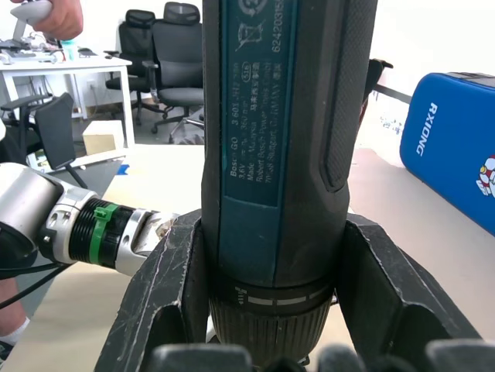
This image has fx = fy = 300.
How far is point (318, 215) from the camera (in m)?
0.07
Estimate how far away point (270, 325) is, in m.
0.08
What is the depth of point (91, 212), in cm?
25.5
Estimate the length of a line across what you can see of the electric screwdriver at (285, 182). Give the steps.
Real size ≈ 3.2 cm
Edges: (203, 182), (346, 183)
Size in pixels = √((346 − 203)² + (183 − 182)²) = 143 px
